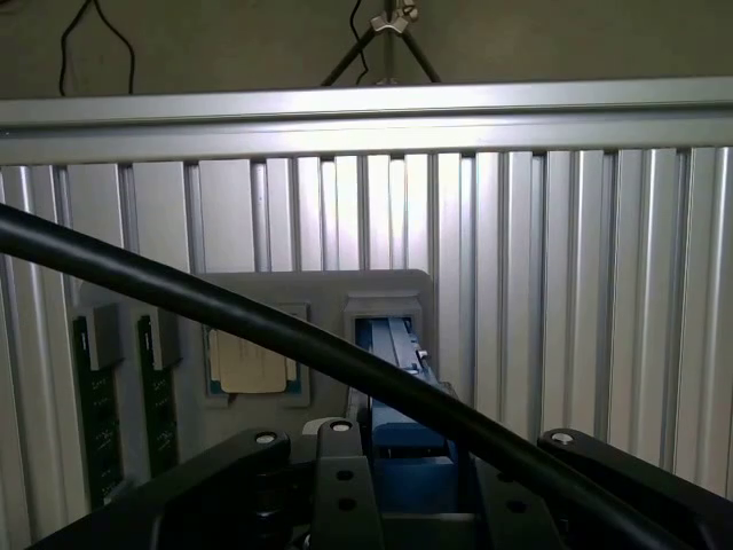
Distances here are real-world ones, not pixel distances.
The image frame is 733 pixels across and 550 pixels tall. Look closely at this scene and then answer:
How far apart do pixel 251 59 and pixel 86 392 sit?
1.022 meters

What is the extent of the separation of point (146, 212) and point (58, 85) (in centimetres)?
111.1

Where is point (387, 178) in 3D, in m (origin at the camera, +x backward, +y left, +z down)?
(-0.259, -0.012, -0.058)

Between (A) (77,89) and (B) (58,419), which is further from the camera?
(A) (77,89)

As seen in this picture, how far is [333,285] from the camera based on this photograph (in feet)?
0.838

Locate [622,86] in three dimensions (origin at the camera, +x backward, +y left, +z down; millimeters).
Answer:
(-248, -143, -108)

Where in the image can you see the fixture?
(326, 292)

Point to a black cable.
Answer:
[206,300]

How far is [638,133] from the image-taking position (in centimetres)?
25.2

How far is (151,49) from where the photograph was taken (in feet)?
3.520

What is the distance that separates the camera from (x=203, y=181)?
0.261 metres

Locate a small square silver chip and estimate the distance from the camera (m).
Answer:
[254, 364], 0.247 m

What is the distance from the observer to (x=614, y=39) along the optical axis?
3.493 feet

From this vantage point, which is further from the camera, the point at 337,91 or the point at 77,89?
the point at 77,89

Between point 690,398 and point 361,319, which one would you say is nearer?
point 361,319

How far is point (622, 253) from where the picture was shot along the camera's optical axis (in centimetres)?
25.9

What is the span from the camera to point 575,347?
10.41 inches

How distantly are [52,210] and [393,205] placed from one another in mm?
202

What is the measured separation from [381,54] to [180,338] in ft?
2.781

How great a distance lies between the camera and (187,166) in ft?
0.864
